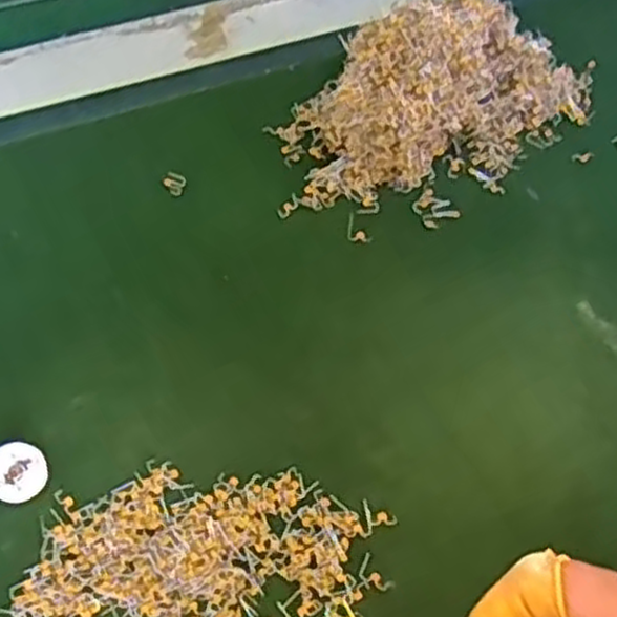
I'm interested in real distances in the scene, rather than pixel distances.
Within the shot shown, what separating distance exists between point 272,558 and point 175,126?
0.775 ft

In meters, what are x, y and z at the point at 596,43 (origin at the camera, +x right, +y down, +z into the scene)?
(0.165, -0.151, 0.504)

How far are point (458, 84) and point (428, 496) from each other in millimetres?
217

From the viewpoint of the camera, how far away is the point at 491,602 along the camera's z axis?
268 millimetres

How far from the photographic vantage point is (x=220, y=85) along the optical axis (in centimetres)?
46.8

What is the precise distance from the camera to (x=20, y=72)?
0.461 meters

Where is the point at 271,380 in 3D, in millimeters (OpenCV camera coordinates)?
(-16, 32, 366)

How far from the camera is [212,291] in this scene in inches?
15.29

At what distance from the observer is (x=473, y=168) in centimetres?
44.5

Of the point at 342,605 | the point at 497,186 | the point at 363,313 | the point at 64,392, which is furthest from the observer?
the point at 497,186

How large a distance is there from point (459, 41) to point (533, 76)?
2.12 inches

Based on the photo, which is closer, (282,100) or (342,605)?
(342,605)

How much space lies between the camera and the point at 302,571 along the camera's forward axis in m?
0.316

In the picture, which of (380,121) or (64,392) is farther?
(380,121)

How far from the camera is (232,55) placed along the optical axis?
0.487 metres

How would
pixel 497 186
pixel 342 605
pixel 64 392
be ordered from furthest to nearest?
pixel 497 186, pixel 64 392, pixel 342 605

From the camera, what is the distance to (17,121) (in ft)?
1.454

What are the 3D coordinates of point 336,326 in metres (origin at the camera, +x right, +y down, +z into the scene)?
(0.013, 0.009, 0.386)

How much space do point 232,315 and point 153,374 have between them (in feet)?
0.150

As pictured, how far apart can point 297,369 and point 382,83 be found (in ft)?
0.508

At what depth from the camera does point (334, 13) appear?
0.515m

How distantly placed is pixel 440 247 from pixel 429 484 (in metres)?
0.125
